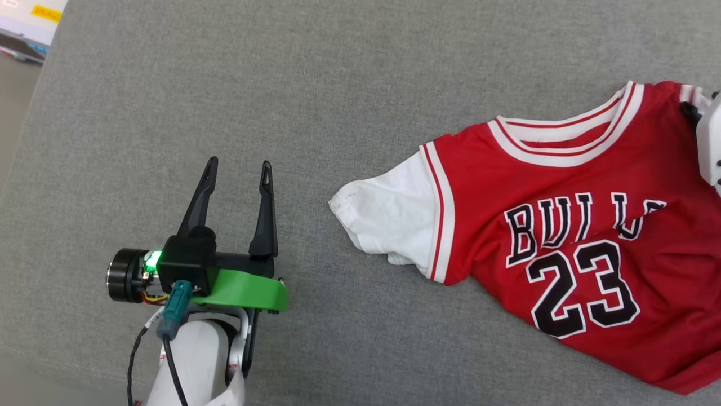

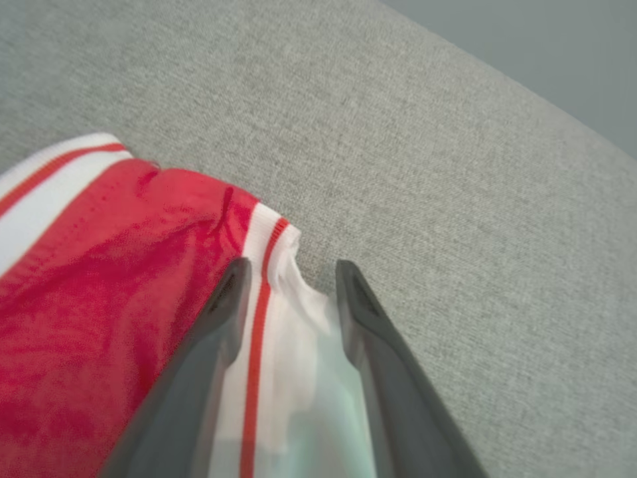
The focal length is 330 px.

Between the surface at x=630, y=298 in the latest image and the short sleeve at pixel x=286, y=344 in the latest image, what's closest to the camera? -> Looks like the short sleeve at pixel x=286, y=344 in the latest image.
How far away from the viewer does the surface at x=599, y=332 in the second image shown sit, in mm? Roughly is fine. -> Roughly 149 mm from the viewpoint.
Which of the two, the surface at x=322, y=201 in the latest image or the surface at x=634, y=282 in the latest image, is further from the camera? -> That would be the surface at x=634, y=282 in the latest image.
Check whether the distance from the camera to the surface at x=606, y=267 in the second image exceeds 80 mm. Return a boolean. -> True
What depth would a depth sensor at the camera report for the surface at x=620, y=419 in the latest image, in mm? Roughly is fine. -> The camera is 145 mm from the surface at x=620, y=419 in the latest image.
